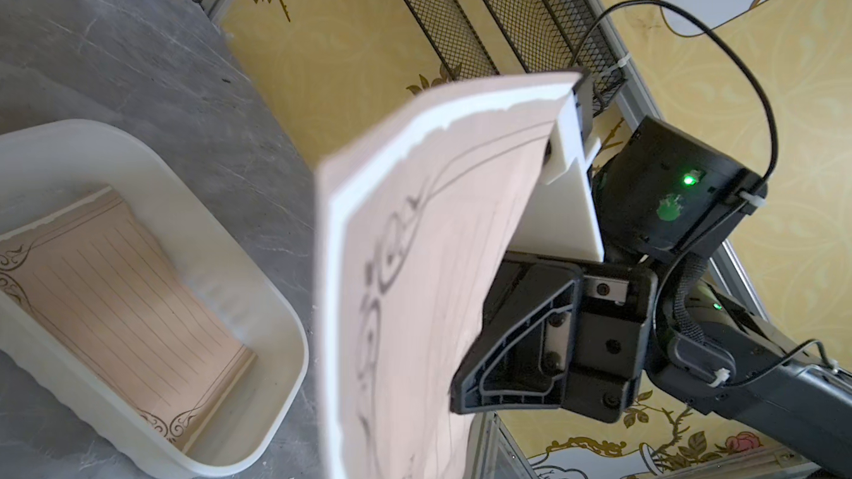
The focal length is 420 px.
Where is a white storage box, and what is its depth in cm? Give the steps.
Position in the image: (0, 182)
Edges: (35, 378), (194, 196)
Size in the image = sqrt((194 - 35)**2 + (378 - 196)**2) = 242 px
Actual size ~ 17.0 cm
Depth = focal length * actual size / size in the image = 420 * 17.0 / 242 = 29.5 cm
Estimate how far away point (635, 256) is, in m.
0.224
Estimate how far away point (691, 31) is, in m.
0.500
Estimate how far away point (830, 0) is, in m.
0.452
